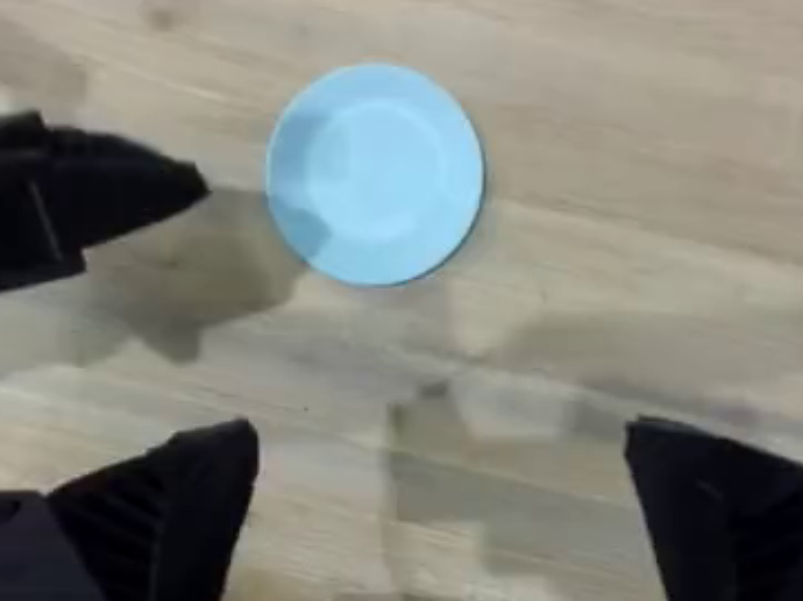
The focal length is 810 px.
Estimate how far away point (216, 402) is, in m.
0.445
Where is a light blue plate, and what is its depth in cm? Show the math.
Location: (373, 147)
Edge pixels: (375, 65), (375, 284)
Apparent size = 284 - 65 = 219 px
Physical size ≈ 11.4 cm
Distance from the camera = focal length · physical size / apparent size = 810 · 11.4 / 219 = 42.2 cm
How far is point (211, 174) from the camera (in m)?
0.437
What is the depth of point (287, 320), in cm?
44.0
